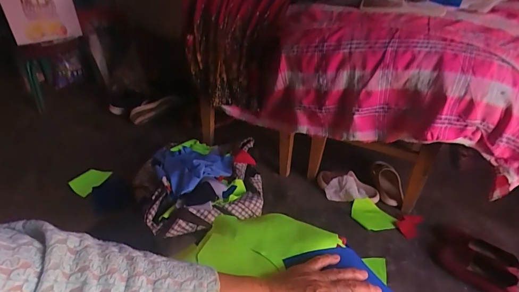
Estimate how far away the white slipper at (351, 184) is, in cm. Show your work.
Opposite edges: (319, 186), (375, 188)
Real size across the view ≈ 20.6 cm
Apparent size = √((375 − 319)² + (188 − 186)²) = 56 px
Focal length ≈ 330 px
Distance from the camera = focal length × real size / apparent size = 330 × 20.6 / 56 = 121.4 cm
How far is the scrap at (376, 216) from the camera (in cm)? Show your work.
Opposite edges: (354, 199), (393, 228)
Real size across the view ≈ 16.8 cm
Apparent size = √((393 − 354)² + (228 − 199)²) = 49 px
Distance from the camera = focal length × real size / apparent size = 330 × 16.8 / 49 = 113.1 cm
